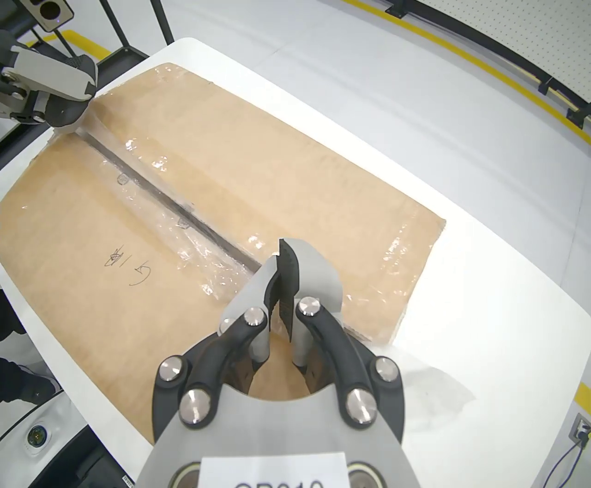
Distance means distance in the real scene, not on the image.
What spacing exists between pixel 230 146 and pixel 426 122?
1455mm

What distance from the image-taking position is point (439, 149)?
1146mm

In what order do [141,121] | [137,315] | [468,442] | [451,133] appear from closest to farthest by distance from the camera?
[137,315], [141,121], [468,442], [451,133]

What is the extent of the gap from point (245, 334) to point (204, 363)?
0.02m

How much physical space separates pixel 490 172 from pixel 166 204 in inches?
60.68

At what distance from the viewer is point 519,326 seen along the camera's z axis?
12.14 inches

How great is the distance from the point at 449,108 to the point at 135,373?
1780mm

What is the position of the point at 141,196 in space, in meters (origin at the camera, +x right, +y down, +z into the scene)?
(-0.109, -0.041, 0.162)

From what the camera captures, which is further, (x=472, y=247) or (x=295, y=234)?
(x=472, y=247)

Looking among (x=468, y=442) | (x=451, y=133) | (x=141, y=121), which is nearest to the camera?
(x=141, y=121)

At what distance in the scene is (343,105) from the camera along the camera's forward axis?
1221 mm

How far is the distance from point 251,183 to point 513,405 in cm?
43.5

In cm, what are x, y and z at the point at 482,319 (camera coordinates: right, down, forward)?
(27.7, 9.5, 31.1)

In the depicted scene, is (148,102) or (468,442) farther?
(468,442)

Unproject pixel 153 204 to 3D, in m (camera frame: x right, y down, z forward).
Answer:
(-0.098, -0.034, 0.160)

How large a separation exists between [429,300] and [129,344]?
0.35m

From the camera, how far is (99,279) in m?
0.15

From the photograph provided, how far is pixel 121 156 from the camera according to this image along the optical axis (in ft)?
0.56

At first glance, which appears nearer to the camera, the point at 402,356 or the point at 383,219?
the point at 383,219

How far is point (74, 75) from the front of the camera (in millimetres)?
145

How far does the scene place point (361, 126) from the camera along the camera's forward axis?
1178 mm

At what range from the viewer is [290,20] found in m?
1.46

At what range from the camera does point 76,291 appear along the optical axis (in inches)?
5.91
